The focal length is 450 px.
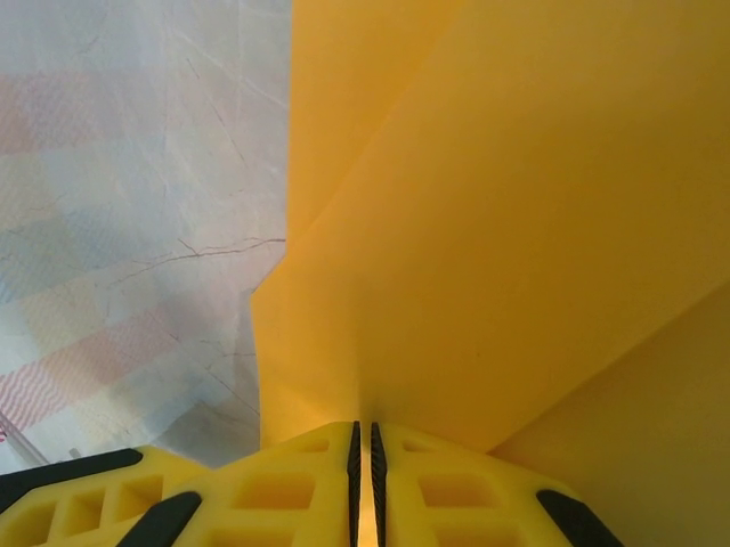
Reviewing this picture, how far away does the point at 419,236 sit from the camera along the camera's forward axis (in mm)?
66

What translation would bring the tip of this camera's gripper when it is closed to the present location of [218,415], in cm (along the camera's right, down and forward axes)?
(-4.6, 0.9, 4.8)

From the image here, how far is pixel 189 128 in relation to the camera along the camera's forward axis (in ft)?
0.303

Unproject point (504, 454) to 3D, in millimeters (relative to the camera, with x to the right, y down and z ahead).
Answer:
(23, 29, 72)

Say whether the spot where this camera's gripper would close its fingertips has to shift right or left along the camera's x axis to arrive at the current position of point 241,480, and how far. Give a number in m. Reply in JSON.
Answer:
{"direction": "left", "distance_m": 0.019}

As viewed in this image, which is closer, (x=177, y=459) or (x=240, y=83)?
(x=240, y=83)

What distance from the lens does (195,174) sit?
98mm

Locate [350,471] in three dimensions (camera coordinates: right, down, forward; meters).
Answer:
(-0.001, 0.032, 0.073)

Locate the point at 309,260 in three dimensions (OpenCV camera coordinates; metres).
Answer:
(-0.009, -0.003, 0.082)

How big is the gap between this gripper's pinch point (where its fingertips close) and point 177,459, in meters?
0.056

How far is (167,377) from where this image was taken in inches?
6.07

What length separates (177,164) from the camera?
100 mm

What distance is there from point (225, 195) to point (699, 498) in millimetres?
93

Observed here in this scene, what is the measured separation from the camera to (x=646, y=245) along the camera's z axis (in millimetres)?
49

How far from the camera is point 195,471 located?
11.3 cm

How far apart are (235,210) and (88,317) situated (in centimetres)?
12.6

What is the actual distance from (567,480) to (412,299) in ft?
0.118

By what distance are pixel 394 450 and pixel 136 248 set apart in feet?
0.319

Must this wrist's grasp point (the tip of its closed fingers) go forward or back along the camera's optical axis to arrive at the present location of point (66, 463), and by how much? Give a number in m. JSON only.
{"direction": "forward", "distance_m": 0.025}

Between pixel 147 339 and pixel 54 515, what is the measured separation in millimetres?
59

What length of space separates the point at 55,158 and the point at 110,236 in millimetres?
32

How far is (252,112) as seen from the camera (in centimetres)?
8.0

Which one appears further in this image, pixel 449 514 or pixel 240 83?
pixel 240 83

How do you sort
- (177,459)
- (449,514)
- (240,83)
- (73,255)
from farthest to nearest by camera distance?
1. (73,255)
2. (177,459)
3. (240,83)
4. (449,514)

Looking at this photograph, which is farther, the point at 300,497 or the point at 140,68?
the point at 140,68

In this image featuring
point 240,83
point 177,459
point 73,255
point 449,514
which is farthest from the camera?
point 73,255

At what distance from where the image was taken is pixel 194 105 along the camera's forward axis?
3.49 inches
